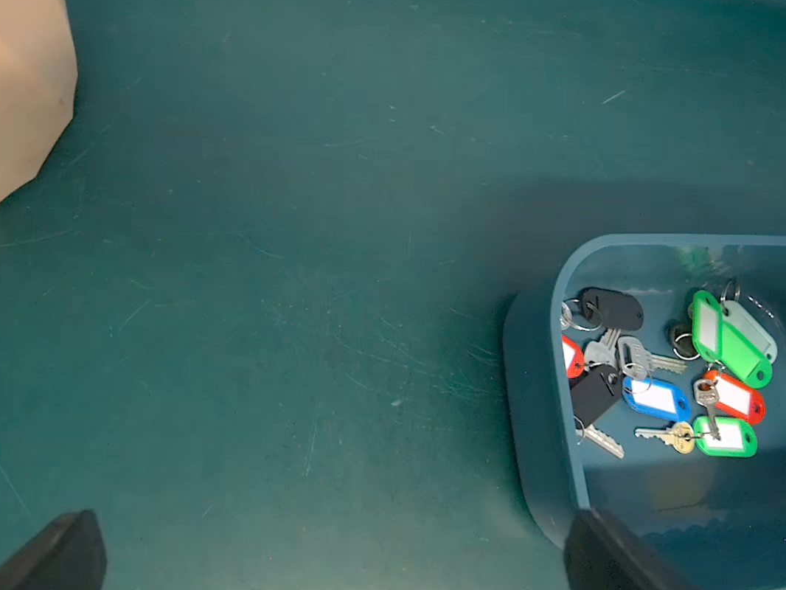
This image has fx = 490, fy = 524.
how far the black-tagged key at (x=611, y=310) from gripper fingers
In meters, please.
0.274 m.
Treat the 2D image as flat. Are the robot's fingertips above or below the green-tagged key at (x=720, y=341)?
Below.
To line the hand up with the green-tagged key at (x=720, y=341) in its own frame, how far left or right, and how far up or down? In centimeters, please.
24.4 cm right / 11.6 cm down.
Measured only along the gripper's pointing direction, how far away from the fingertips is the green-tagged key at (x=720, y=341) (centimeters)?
18.7 cm.
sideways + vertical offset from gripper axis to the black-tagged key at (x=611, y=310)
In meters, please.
0.172 m right / 0.096 m down.
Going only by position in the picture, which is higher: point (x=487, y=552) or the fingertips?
The fingertips.
